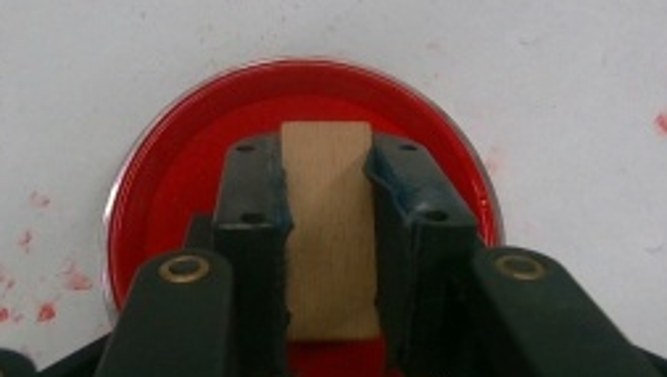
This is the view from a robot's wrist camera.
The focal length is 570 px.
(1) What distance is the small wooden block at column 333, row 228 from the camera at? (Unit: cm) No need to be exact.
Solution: around 10cm
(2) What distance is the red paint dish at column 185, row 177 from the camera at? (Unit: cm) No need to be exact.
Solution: around 12cm
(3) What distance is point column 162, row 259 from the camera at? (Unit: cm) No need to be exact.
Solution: around 8cm
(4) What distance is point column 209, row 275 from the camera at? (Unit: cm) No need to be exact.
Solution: around 7cm
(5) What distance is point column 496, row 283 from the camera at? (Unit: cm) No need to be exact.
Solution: around 8cm
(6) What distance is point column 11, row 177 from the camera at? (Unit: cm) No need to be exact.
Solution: around 13cm
